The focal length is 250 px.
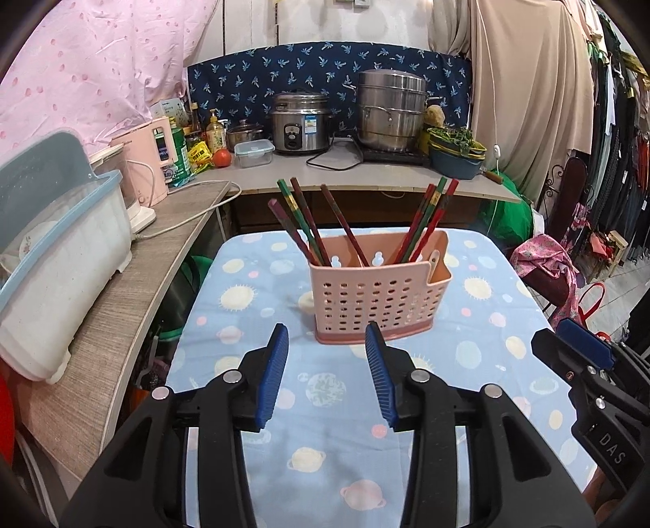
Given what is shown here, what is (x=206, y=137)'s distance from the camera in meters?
0.925

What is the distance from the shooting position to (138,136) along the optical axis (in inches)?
18.40

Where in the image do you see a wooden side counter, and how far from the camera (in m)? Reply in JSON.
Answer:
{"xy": [122, 293], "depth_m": 0.331}

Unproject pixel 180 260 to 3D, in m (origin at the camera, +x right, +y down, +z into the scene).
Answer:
(-0.276, -0.005, 0.419)

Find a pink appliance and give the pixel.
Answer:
(148, 161)

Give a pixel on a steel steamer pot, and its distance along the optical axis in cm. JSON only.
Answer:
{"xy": [390, 110], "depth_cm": 74.0}

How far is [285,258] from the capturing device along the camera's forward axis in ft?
1.656

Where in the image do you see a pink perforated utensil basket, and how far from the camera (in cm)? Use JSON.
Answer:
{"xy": [376, 295], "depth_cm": 28.9}

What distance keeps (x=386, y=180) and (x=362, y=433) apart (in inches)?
27.53

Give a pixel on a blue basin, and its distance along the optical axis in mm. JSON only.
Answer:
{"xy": [457, 161], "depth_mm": 748}

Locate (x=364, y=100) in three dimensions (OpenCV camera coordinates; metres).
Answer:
(0.143, -0.603, 0.779)

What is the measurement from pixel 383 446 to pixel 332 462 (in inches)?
2.47

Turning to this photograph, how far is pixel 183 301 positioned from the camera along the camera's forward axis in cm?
62.2

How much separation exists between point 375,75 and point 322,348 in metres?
0.878

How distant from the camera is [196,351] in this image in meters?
0.332

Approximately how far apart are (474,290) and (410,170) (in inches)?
22.73

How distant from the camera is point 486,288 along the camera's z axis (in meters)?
0.419

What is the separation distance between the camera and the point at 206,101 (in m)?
0.968

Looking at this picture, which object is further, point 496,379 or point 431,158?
point 431,158

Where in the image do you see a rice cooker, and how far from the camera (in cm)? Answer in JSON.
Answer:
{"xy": [299, 122], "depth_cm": 83.7}

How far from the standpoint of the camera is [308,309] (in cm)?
40.2

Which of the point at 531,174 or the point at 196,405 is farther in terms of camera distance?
the point at 531,174

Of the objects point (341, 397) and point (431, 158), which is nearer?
point (341, 397)
